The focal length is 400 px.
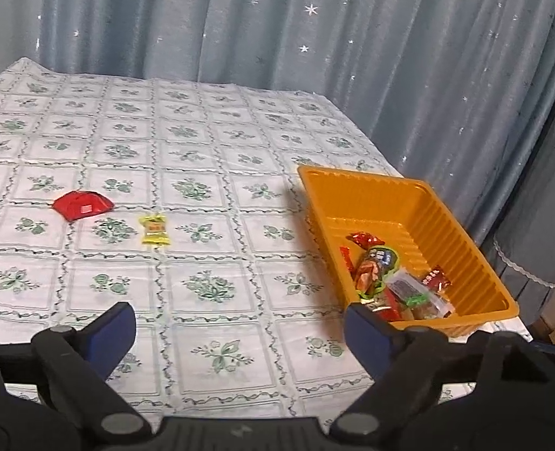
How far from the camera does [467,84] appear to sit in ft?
3.962

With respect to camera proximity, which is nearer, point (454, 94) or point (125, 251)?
point (125, 251)

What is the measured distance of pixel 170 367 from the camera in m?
0.324

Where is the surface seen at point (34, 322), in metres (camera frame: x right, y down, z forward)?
(-0.219, 0.091, 0.311)

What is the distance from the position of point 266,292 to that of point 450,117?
3.746ft

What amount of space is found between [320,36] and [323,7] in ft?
0.242

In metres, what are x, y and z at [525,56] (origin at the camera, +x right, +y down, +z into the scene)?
(0.860, -0.556, 1.098)

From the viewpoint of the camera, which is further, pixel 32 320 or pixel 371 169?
pixel 371 169

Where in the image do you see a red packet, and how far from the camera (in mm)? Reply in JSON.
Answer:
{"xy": [82, 205], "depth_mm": 432}

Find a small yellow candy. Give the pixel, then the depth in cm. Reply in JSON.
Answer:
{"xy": [154, 230], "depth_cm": 44.4}

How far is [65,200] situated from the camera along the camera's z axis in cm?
43.0

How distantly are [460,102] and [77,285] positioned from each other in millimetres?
1312

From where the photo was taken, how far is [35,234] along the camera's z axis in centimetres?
39.4

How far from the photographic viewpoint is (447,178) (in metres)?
1.429

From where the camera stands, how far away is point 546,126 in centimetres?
120.0

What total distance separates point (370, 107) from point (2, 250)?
1046 mm

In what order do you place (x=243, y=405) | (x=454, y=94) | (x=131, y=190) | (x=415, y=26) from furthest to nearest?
(x=454, y=94), (x=415, y=26), (x=131, y=190), (x=243, y=405)

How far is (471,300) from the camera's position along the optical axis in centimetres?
44.7

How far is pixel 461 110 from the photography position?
1.273 m
